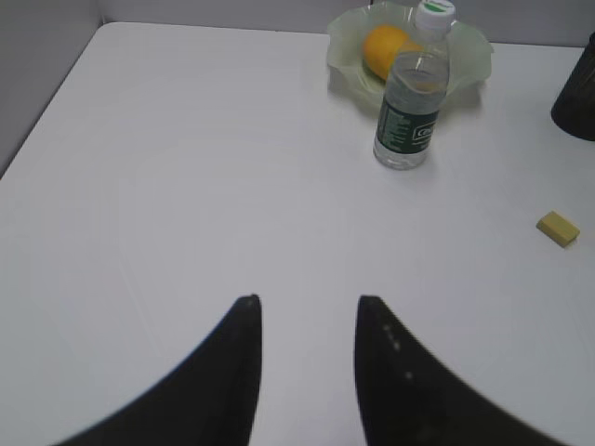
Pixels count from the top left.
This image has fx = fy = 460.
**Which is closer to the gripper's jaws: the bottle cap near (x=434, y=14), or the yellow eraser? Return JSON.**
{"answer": "bottle cap"}

